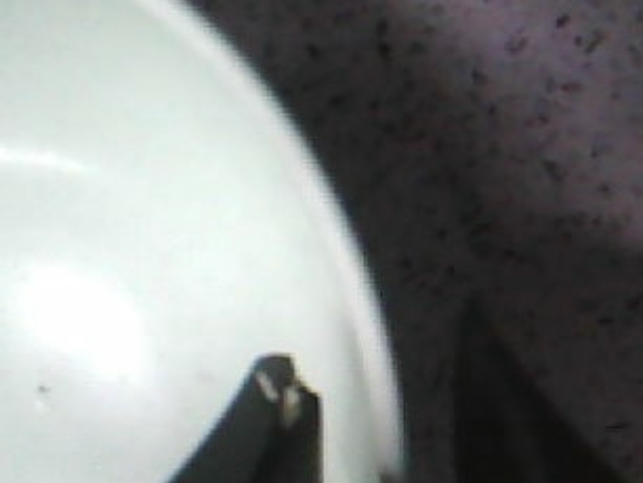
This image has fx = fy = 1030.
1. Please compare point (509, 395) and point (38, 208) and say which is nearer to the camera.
point (509, 395)
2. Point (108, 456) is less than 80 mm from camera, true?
nope
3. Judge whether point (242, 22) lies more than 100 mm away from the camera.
yep
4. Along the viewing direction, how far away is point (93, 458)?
164 mm
